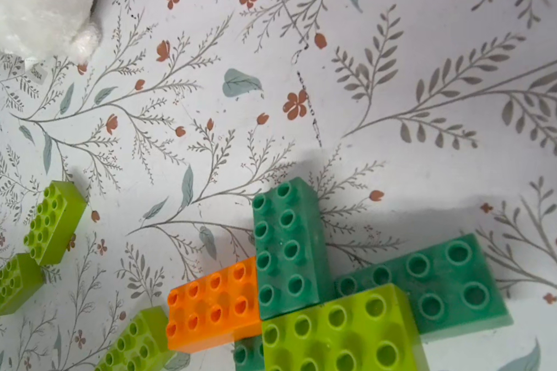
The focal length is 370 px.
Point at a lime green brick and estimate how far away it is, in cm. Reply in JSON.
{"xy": [344, 345], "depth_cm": 14.7}
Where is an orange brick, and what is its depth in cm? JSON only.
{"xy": [212, 304], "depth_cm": 19.9}
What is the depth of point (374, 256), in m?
0.191
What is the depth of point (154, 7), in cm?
30.3
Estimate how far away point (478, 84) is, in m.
0.173
